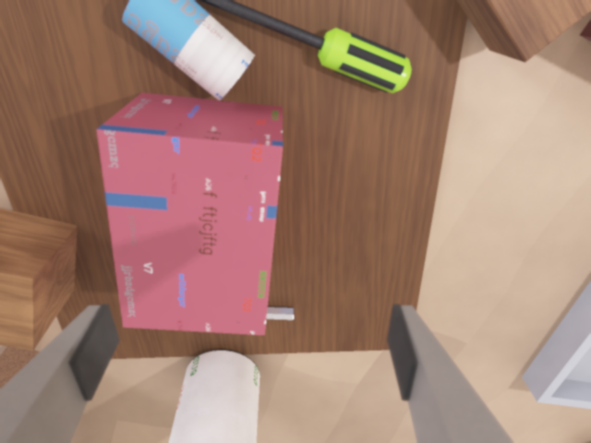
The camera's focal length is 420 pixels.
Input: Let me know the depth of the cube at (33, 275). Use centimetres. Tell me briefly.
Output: The depth is 20.0 centimetres.
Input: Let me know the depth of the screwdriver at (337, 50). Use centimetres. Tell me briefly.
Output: The depth is 18.2 centimetres.
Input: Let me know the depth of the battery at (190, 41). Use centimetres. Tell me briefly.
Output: The depth is 17.0 centimetres.
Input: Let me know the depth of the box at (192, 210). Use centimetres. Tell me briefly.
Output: The depth is 17.1 centimetres.
